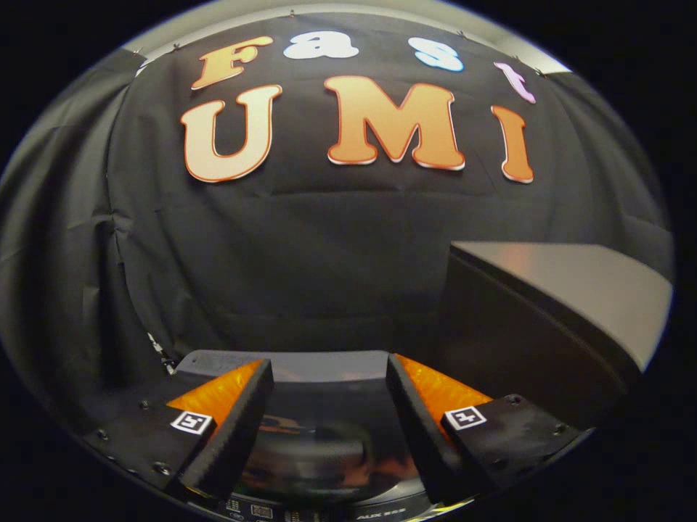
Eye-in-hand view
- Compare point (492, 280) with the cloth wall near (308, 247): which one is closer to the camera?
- Point (492, 280)
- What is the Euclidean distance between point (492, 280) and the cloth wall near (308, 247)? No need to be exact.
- 476mm
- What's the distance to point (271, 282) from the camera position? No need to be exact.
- 638mm
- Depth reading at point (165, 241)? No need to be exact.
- 609mm
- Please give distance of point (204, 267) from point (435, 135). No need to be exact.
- 798mm
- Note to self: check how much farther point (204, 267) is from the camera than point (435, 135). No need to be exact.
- 106mm
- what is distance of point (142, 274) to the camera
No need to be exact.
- 562mm
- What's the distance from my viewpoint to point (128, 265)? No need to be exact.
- 512mm
